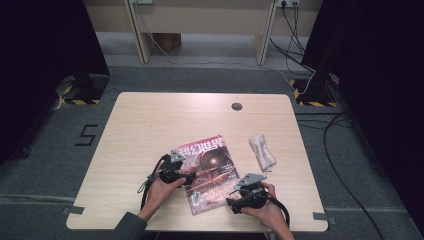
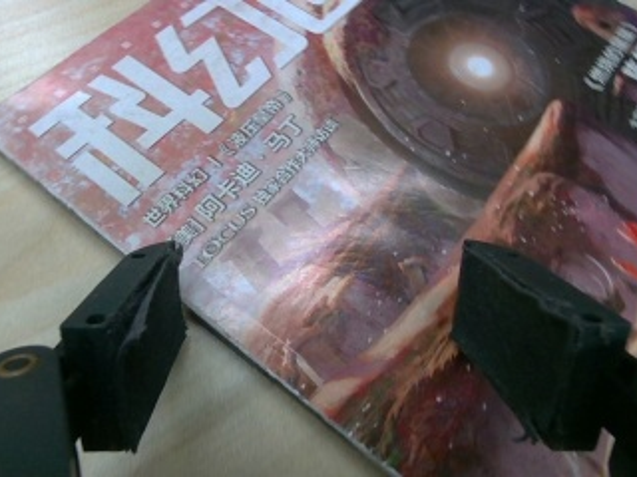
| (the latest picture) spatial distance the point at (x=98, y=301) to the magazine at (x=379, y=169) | 3.5 inches |
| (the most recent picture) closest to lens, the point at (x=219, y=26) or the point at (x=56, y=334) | the point at (x=56, y=334) |
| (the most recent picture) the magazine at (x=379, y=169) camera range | 5.2 inches |
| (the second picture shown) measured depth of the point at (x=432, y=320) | 4.3 inches |
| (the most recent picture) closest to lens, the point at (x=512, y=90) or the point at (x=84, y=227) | the point at (x=84, y=227) |
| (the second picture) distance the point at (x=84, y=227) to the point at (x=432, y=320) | 3.8 inches |
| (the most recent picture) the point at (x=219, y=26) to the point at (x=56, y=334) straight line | 4.5 inches |
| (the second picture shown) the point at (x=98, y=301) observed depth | 2.6 inches |
